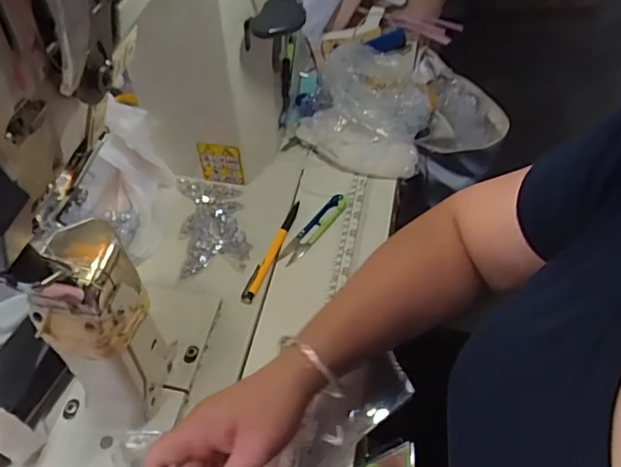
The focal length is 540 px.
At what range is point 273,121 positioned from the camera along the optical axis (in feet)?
2.171

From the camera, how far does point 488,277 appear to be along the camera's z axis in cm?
42.8

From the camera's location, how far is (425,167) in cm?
69.4

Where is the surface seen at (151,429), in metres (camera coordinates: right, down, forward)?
(-0.133, 0.164, 0.456)

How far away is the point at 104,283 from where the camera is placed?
1.172 feet

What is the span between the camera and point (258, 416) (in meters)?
0.374

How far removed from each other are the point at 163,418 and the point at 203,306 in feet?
0.376

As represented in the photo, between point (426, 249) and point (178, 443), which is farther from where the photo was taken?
point (426, 249)

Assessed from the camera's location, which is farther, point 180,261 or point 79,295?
point 180,261

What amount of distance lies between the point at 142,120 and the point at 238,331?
0.230 meters

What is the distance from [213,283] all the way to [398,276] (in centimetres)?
21.8

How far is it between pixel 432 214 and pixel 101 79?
0.276 m

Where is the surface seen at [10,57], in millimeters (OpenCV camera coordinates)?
(-129, -76, 234)

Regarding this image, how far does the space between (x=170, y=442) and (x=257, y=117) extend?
388 millimetres

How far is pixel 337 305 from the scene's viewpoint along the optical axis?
419 mm

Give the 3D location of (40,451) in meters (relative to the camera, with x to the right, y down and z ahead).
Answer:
(-0.223, 0.180, 0.451)

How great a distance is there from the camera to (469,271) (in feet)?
1.400

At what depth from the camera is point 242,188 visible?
2.081ft

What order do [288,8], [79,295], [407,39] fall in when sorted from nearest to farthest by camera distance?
[79,295]
[288,8]
[407,39]

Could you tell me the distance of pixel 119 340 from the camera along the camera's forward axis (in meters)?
0.387

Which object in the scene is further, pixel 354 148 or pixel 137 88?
pixel 354 148

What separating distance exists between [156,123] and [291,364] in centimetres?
33.2

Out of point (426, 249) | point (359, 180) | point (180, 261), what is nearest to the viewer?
point (426, 249)
